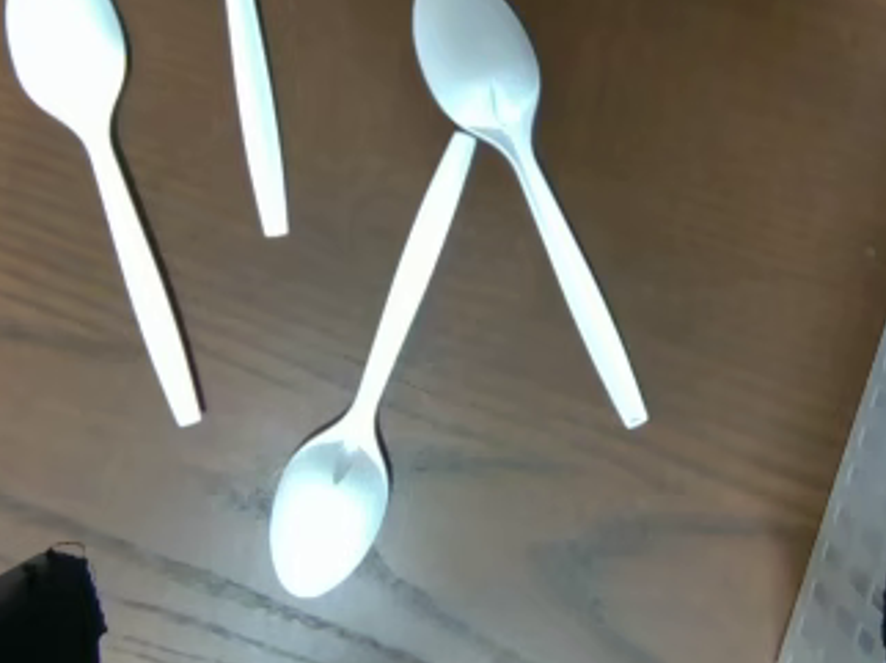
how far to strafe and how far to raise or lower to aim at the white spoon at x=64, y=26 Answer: Shift 0.138 meters left and 0.020 meters up.
